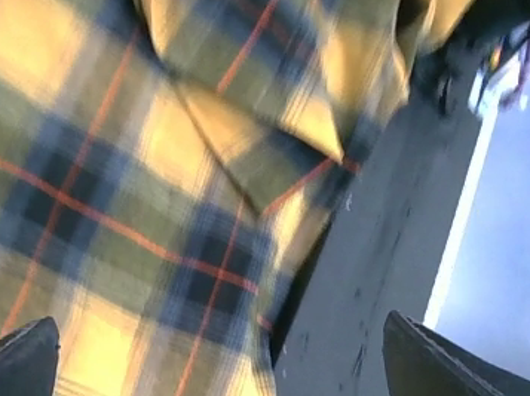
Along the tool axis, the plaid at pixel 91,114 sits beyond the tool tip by 17.8 cm.
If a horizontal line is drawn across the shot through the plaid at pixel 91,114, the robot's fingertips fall below it.
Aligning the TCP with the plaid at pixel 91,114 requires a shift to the left.
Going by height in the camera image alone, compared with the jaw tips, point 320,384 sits lower.
